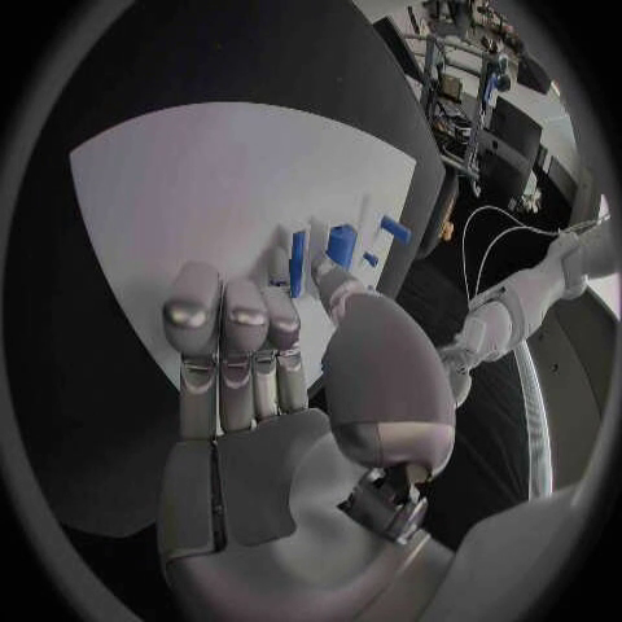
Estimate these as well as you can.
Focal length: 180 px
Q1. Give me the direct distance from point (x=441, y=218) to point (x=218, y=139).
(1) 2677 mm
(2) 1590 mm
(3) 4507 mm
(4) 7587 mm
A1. 2

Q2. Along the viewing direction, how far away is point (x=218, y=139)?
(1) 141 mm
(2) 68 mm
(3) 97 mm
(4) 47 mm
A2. 2

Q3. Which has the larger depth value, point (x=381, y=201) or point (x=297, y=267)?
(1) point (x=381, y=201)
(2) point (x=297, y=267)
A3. 1

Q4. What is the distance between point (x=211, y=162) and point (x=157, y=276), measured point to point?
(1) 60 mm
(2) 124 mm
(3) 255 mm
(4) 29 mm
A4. 1

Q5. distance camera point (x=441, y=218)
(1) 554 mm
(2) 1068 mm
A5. 2

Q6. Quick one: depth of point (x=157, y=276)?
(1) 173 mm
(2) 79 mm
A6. 2

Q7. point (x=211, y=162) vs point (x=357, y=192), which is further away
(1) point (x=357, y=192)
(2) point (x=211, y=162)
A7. 1

